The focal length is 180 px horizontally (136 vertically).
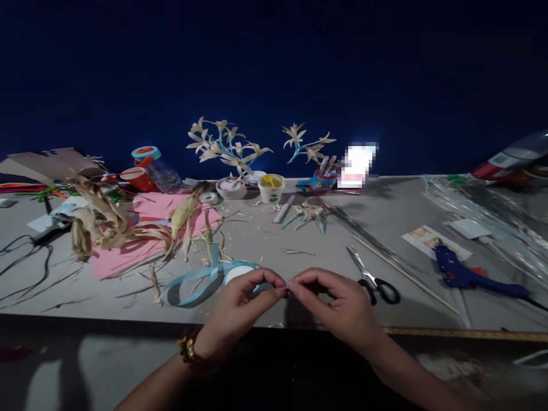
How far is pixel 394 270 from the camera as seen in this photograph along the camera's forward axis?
406mm

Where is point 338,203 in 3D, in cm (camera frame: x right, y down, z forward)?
(18.1, -1.0, 54.0)

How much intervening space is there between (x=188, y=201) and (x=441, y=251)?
2.027ft

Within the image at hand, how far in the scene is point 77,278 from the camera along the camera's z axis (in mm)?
354

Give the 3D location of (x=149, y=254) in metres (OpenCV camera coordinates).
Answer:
(-0.296, 0.155, 0.392)

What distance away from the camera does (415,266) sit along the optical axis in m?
0.42

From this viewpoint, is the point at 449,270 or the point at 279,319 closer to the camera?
the point at 279,319

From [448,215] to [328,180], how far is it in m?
0.32

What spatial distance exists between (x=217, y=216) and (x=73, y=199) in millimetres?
521

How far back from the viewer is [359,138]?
74.9cm

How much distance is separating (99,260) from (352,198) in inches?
27.60

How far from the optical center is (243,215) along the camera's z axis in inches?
19.31

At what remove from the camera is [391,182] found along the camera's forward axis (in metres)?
0.61

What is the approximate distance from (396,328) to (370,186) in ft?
1.46

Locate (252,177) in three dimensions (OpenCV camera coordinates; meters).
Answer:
(-0.069, -0.119, 0.557)

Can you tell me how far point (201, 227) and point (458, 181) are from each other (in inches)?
30.43

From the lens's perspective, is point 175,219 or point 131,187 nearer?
point 175,219

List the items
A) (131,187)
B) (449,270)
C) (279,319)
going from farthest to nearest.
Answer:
(131,187) → (449,270) → (279,319)

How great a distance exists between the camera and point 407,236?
466mm

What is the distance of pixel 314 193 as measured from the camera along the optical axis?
1.836ft

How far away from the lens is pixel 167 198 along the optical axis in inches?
20.86

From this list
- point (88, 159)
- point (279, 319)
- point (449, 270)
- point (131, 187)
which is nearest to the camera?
point (279, 319)
